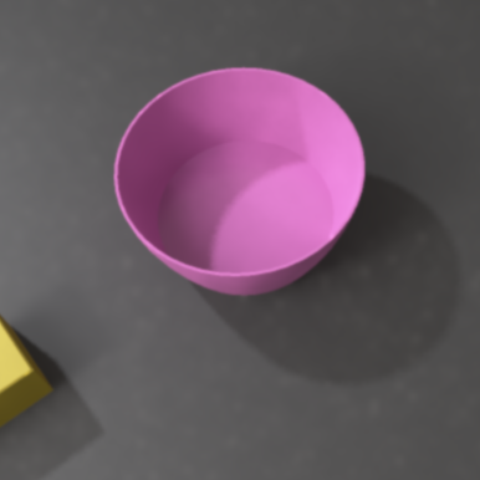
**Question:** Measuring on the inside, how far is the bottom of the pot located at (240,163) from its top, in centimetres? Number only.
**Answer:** 4

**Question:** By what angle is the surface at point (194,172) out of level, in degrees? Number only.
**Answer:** 0

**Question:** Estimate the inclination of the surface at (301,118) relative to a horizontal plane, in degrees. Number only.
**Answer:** 75

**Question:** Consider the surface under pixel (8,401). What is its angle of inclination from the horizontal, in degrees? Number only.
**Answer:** 90

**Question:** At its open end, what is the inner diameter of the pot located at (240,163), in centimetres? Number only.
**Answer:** 12

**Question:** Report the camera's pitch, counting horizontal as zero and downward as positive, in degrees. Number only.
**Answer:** 61

